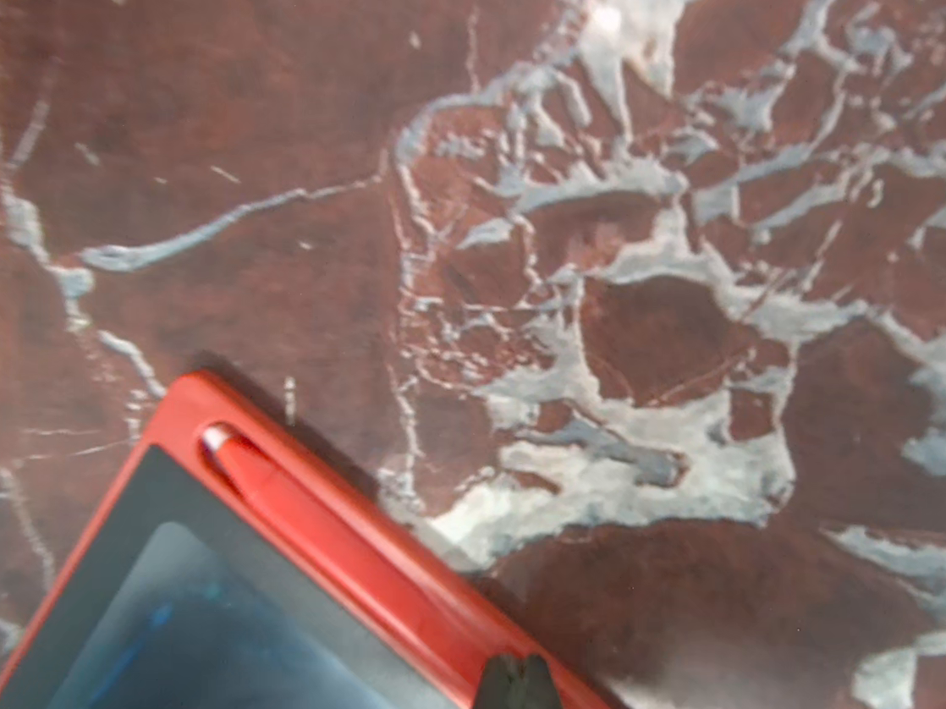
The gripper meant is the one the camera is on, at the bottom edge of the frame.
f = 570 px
The stylus @ (x=327, y=526): how do the jaws need to move on all three axes to get there?
Answer:
Move the gripper 34 millimetres left, 17 millimetres up and 17 millimetres forward.
from the fingertips, is the tablet @ (x=206, y=694) under 110 millimetres away
(yes/no)
Answer:
Yes
